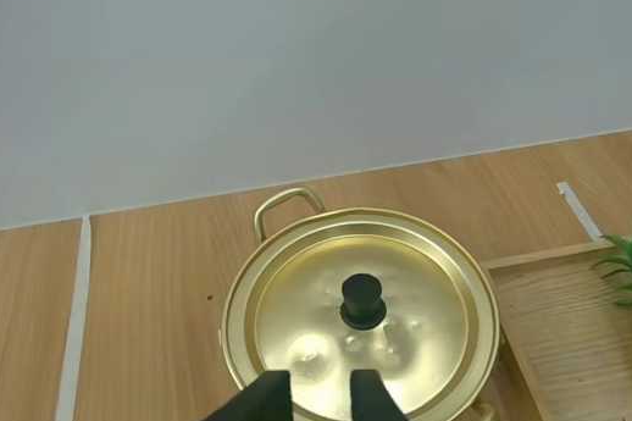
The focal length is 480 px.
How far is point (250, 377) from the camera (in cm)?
27.3
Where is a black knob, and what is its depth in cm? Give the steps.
Location: (364, 300)
Edge pixels: (363, 273), (363, 330)
Size in pixels = 330 − 273 = 57 px
Actual size ≈ 3.4 cm
Depth = focal length × actual size / size in pixels = 480 × 3.4 / 57 = 28.6 cm
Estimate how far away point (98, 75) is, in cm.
34.2
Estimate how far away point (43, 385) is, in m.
0.35
